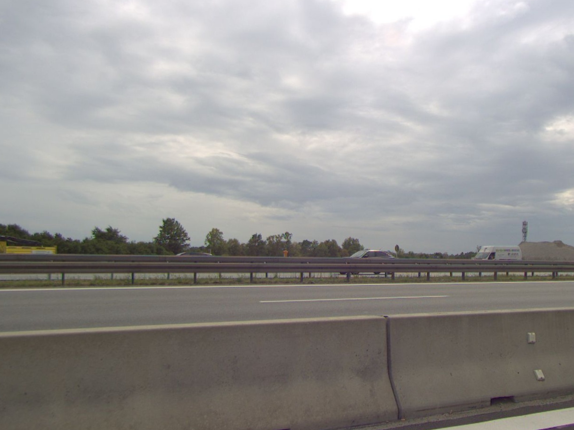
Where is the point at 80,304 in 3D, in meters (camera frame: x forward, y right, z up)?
(10.19, -4.37, -1.84)

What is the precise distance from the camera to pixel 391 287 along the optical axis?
15094 mm

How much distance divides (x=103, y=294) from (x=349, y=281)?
8.52 metres

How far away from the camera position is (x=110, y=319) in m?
8.54

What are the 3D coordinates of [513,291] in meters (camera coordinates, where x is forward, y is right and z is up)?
(14.35, 7.30, -2.37)

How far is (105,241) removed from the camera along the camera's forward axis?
6611 cm

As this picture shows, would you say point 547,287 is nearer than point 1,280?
No

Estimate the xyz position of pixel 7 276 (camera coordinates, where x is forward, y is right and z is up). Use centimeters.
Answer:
(1738, -995, -213)

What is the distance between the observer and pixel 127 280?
15.7m

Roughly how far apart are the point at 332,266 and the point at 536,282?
856cm

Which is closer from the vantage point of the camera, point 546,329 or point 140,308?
point 546,329

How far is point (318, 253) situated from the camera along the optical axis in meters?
20.7

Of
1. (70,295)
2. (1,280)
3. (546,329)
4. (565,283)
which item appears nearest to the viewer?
(546,329)

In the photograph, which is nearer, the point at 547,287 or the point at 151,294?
the point at 151,294

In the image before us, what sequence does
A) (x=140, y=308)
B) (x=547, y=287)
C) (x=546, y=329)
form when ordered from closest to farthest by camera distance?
(x=546, y=329) < (x=140, y=308) < (x=547, y=287)

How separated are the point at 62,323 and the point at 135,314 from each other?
1.41 metres

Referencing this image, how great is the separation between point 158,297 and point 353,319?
5.33 meters

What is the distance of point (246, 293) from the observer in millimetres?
12717

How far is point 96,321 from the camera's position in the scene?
325 inches

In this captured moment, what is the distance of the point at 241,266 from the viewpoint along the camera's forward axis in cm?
1649

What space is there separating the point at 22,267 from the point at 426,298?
11.6 metres

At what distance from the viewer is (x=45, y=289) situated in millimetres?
12834

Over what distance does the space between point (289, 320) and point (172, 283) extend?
24.0 ft
